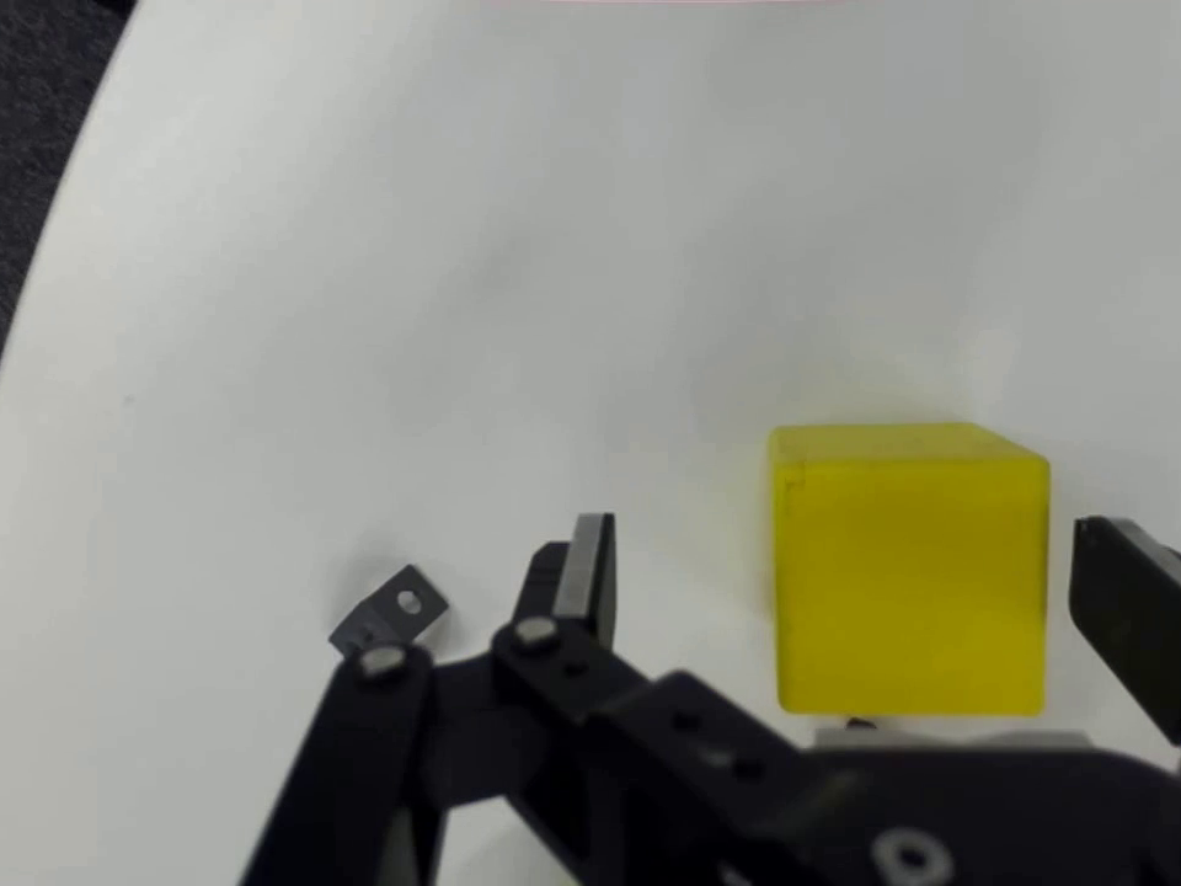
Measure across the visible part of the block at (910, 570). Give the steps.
True size ≈ 5.0 cm
Edge pixels: (773, 572), (1048, 568)
Size in the image = √((1048 − 773)² + (572 − 568)²) = 275 px
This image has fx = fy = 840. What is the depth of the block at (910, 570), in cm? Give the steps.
Depth = focal length × true size / size in the image = 840 × 5.0 / 275 = 15.3 cm
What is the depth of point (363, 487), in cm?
21.5
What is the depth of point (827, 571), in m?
0.157
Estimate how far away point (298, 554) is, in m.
0.219
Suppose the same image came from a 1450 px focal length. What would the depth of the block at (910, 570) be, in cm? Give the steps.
Depth = focal length × true size / size in the image = 1450 × 5.0 / 275 = 26.4 cm
